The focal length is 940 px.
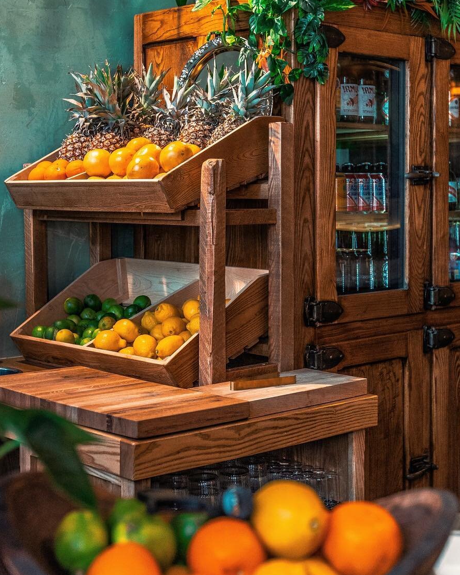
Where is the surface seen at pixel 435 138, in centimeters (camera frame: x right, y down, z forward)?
(71, -51, 328)

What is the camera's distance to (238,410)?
7.50 feet

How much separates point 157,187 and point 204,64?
681 mm

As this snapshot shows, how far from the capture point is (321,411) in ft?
8.28

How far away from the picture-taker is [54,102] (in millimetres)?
3095

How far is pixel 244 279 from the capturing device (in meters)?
2.79

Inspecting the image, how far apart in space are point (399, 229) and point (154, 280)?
854mm

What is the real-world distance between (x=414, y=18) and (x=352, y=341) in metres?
1.10

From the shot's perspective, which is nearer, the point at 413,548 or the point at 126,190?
the point at 413,548

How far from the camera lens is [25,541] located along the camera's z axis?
932 mm

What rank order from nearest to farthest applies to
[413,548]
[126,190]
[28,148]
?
1. [413,548]
2. [126,190]
3. [28,148]

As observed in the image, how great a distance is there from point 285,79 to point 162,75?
0.38m

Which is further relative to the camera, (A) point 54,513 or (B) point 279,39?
(B) point 279,39

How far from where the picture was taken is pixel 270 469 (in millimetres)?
2384

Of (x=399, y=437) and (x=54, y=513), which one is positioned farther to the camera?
(x=399, y=437)

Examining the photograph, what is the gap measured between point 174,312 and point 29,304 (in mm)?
545

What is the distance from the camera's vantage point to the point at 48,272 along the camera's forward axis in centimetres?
314

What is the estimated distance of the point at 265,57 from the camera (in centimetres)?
274

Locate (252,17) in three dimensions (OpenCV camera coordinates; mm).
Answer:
(65, -784, 2716)

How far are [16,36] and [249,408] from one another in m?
1.48

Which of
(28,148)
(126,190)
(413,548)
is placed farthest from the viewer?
(28,148)

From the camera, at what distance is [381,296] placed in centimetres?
309

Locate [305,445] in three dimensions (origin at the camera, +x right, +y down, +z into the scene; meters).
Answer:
(0.21, 0.45, 2.70)
